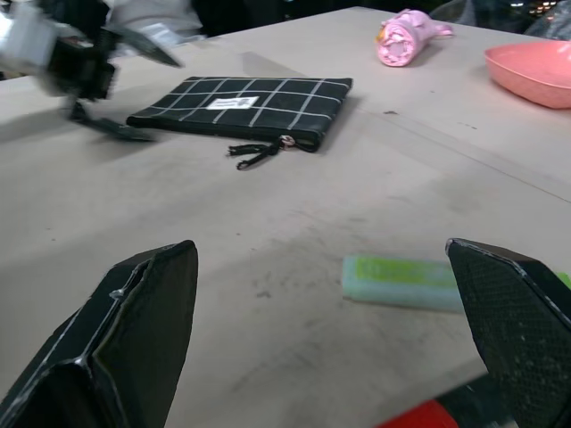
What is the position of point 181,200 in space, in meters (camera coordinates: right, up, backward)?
(-0.074, 0.010, -0.263)

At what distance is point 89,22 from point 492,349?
1.237ft

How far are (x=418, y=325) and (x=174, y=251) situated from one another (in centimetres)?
13.1

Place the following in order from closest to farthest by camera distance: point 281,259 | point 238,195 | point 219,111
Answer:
point 281,259, point 238,195, point 219,111

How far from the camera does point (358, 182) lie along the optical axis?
263mm

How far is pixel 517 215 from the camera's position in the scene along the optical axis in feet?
0.73

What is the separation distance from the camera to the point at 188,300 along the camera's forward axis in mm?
92

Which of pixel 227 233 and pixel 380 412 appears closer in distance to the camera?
pixel 380 412

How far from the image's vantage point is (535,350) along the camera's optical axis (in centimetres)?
6.5

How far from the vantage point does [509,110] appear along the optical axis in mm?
337

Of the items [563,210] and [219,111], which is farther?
[219,111]

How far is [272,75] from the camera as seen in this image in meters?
0.46

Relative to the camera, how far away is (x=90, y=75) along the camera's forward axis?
0.31m

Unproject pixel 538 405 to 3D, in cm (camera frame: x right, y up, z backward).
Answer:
(4.8, -3.6, -6.5)

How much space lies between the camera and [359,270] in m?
0.18

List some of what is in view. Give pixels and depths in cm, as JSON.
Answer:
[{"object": "pouch", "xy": [245, 100], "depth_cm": 35.3}, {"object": "highlighter", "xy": [401, 282], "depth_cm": 17.7}]

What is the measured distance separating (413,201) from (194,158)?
18.5cm

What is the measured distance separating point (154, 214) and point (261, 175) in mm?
86
